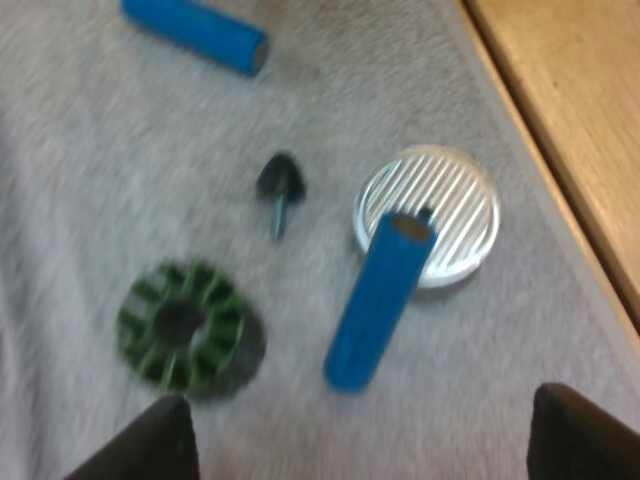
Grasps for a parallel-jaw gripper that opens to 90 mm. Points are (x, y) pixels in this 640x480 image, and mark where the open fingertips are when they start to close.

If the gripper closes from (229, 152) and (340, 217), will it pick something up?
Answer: Yes

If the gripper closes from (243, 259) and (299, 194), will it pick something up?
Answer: No

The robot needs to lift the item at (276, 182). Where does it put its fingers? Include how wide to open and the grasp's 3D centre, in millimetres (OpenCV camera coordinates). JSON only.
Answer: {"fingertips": [[257, 217], [308, 152]], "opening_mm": 33, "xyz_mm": [-19, -26, 233]}

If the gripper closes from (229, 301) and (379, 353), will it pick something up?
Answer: No

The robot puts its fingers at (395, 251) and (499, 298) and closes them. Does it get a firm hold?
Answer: No

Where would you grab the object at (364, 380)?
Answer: [[320, 283], [431, 341]]

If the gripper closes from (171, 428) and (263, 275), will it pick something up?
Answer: Yes

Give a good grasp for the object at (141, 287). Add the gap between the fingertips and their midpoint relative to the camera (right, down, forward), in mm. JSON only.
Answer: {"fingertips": [[144, 419], [260, 270]], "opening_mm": 62, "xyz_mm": [-43, 31, 208]}

